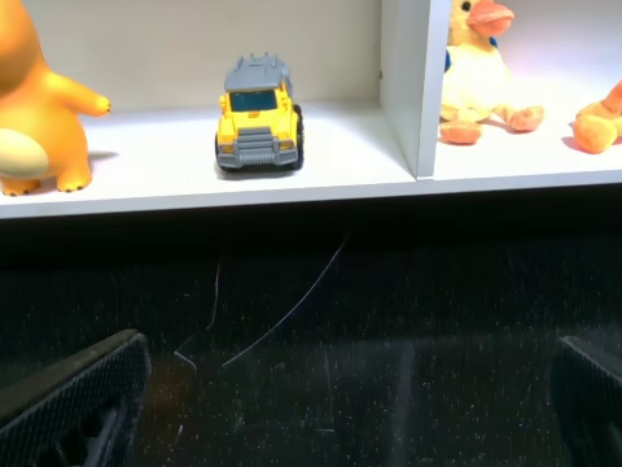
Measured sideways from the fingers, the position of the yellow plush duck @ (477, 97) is 11 cm to the right.
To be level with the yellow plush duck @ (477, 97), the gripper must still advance 31 cm.
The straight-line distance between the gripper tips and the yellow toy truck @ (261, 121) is 22 cm.
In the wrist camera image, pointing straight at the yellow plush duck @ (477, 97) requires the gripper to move up.
